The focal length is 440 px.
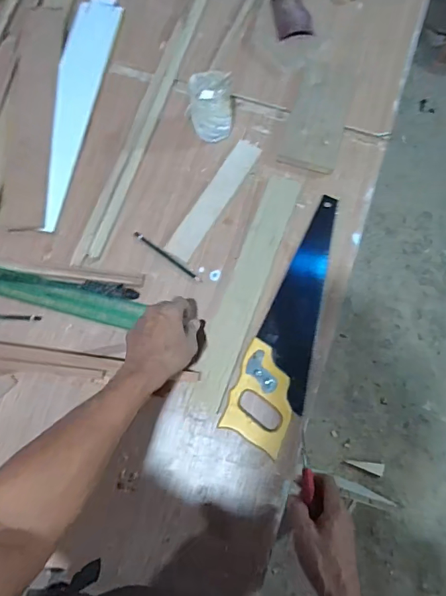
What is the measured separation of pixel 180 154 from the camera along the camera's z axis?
74.9 centimetres

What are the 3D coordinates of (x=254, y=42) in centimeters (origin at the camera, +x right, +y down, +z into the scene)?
(5.7, -46.3, 78.9)

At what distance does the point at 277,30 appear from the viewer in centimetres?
78.4

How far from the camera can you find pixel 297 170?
72.0 centimetres

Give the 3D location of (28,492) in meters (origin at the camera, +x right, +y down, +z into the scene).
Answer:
(-0.147, 0.146, 0.331)

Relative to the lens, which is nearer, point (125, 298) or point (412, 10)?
point (125, 298)

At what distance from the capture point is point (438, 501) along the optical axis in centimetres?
127.6

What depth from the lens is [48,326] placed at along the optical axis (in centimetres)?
67.3

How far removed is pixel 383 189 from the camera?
1493mm

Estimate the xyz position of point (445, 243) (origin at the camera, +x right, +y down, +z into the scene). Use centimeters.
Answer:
(73.6, -17.9, 142.9)

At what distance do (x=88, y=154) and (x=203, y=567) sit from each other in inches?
25.59

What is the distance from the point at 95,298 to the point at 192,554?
39.1 centimetres

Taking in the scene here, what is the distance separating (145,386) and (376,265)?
119.9cm

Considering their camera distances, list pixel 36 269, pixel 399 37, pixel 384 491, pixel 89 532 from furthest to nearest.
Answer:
pixel 384 491 > pixel 399 37 > pixel 36 269 > pixel 89 532

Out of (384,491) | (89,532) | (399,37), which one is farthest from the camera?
(384,491)

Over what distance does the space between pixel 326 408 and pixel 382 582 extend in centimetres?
49.9

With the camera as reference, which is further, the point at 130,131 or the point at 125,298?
the point at 130,131

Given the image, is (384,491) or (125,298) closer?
(125,298)

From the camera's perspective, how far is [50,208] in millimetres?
708

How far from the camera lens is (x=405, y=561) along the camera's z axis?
125.0 centimetres

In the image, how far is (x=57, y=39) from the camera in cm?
78.5

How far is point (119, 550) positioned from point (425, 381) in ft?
3.566

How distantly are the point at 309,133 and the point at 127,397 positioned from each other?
524mm
